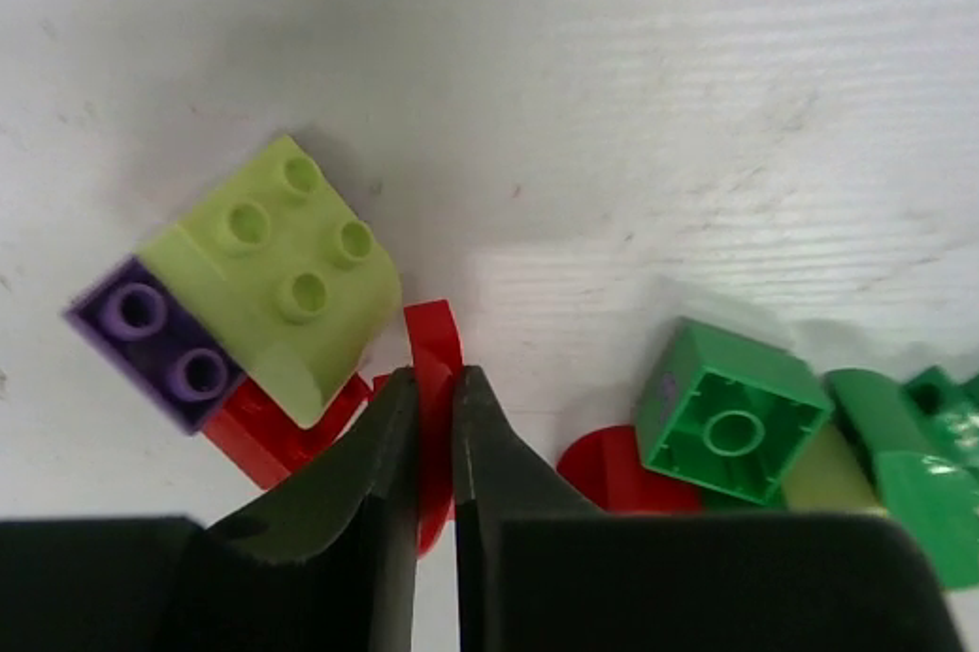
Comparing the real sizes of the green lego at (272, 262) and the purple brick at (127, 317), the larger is the green lego.
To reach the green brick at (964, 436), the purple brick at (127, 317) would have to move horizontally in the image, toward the right.
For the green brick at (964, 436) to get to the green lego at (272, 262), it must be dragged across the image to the left.
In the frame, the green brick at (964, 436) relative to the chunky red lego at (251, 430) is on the right.
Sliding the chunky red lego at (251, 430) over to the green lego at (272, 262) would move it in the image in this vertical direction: up.
